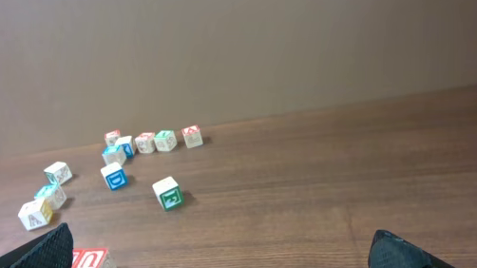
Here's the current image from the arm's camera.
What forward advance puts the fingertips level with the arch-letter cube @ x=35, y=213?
27.5 cm
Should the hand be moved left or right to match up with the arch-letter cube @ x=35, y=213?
Left
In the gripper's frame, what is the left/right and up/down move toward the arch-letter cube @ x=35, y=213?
Left by 26.7 cm, then down by 21.7 cm
